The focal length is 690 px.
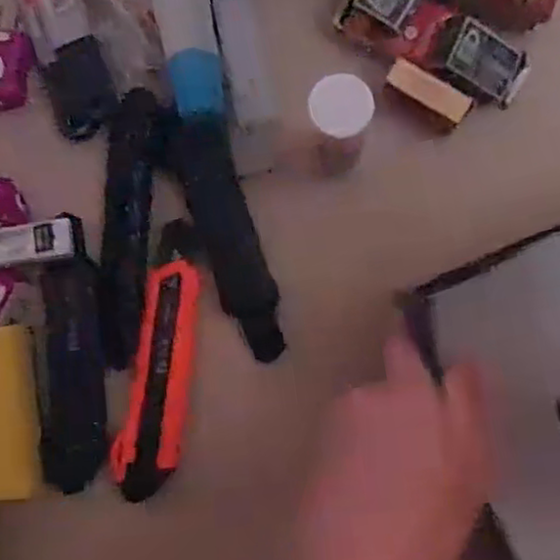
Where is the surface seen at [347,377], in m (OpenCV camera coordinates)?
(0.041, 0.059, 0.421)

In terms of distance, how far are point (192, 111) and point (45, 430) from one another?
20.8cm

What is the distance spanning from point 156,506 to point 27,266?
16.2 cm

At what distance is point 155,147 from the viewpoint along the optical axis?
0.416 metres

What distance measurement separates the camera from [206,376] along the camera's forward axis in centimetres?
42.3

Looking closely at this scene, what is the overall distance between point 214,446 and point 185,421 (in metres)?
0.023

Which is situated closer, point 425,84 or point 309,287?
point 425,84

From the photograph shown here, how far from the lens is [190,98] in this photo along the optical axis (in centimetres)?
40.4

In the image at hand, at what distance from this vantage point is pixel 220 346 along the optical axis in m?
0.424

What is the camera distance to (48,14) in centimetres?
41.1

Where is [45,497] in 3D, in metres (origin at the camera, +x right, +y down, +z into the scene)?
(-0.136, 0.126, 0.404)

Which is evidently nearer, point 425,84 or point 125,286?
point 425,84

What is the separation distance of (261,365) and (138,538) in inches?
4.81

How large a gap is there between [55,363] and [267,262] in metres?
0.142

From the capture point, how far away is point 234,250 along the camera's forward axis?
1.385 feet

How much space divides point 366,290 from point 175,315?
0.118 m

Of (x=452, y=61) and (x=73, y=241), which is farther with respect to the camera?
(x=73, y=241)

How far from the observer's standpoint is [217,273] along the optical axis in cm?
42.4

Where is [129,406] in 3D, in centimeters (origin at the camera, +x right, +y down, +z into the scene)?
(-9.1, 7.6, 41.8)

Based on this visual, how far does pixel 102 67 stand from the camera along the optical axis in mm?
415

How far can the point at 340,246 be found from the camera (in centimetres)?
42.0
